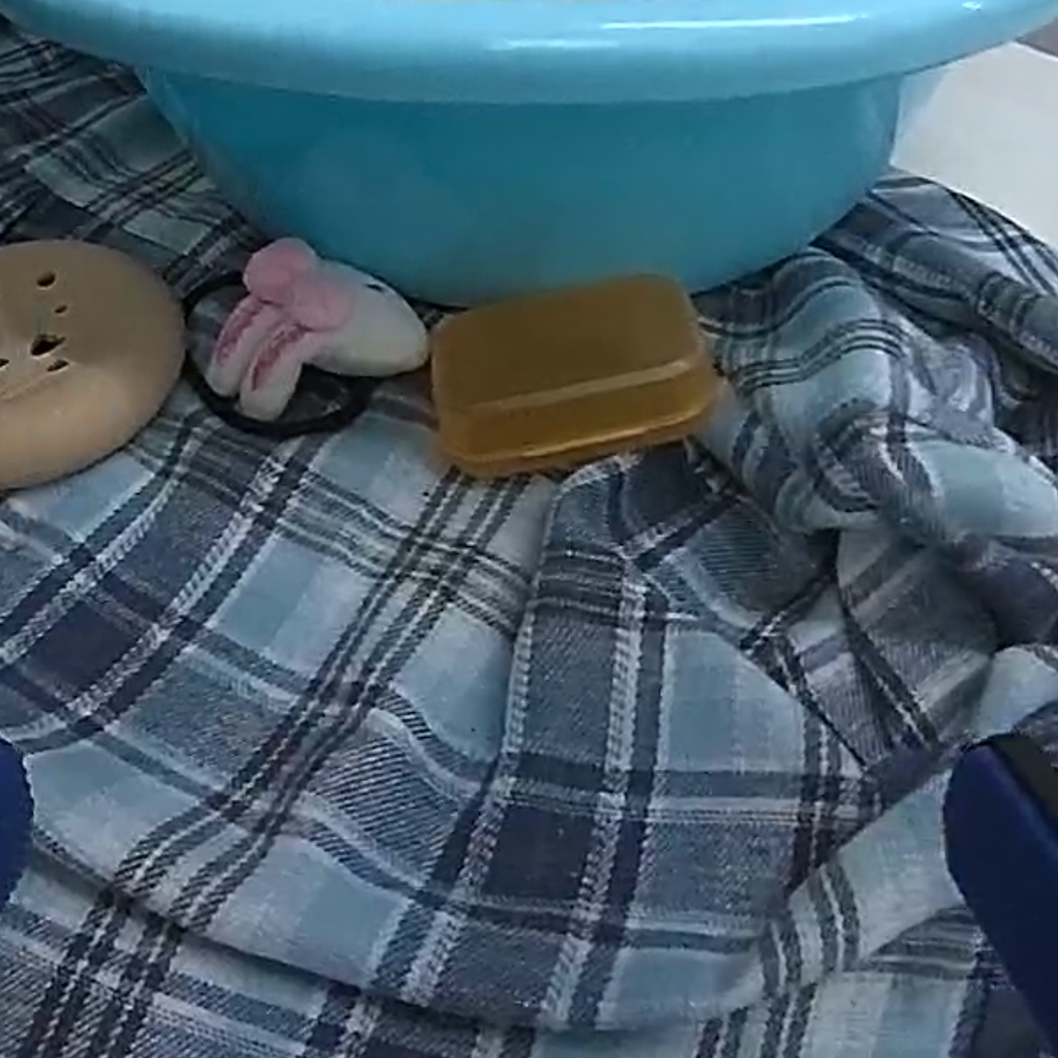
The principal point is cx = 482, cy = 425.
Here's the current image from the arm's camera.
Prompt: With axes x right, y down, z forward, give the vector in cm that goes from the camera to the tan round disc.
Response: (-9.2, -0.8, 22.9)

